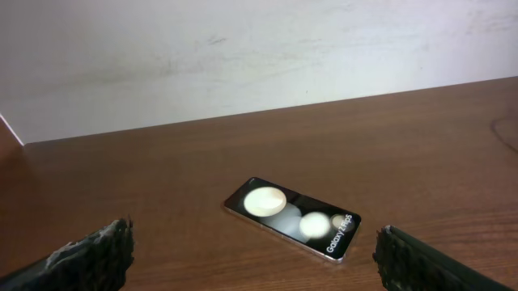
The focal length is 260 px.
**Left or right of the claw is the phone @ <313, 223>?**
Right

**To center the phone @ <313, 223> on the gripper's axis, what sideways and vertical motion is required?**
64 millimetres right and 144 millimetres down

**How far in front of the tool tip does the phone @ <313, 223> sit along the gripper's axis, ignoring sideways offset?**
Approximately 165 millimetres

